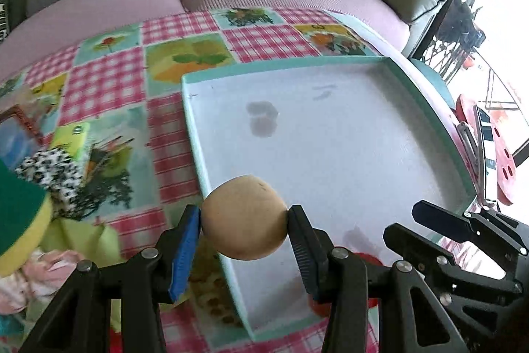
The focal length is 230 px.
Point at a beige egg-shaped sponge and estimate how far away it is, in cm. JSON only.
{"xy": [243, 212], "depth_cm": 11.4}
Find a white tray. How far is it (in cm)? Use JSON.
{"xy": [357, 146], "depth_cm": 20.9}
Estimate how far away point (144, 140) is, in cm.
20.3
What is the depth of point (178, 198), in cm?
17.7
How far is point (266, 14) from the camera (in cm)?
35.6
